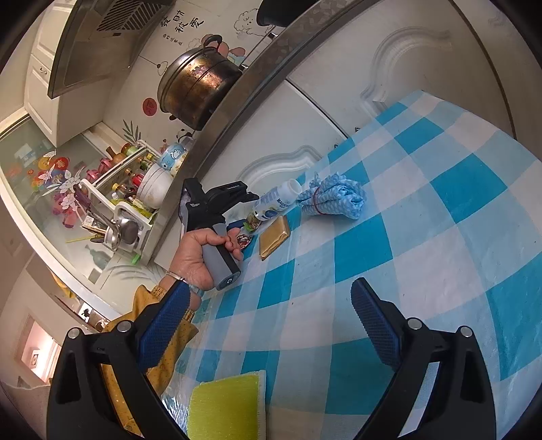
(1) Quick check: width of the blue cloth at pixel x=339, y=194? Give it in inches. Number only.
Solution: 1.6
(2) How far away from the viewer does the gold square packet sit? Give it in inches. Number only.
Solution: 12.2
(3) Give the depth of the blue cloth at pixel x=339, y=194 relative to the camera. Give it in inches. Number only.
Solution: 7.4
